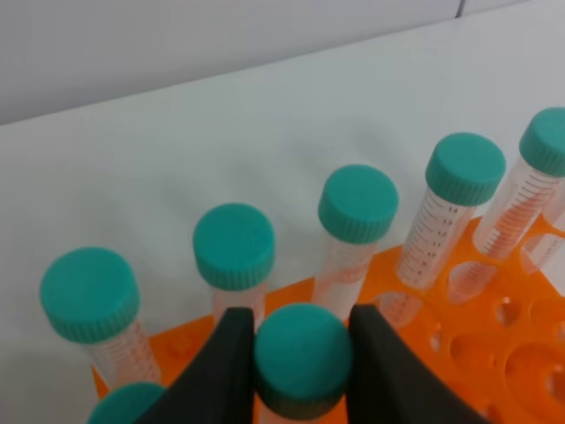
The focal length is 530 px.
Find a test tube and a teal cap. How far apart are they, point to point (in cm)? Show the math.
Test tube: pixel (303, 352), depth ≈ 10.5 cm
Teal cap: pixel (89, 295), depth ≈ 12.3 cm
Offset across the image ≈ 4.9 cm
Depth offset = 12.3 - 10.5 = 1.8 cm
Total distance = √(offset across the image² + depth offset²) = √(4.9² + 1.8²) = 5.2 cm
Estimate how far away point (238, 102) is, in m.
0.345
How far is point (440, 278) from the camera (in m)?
0.217
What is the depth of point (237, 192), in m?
0.294
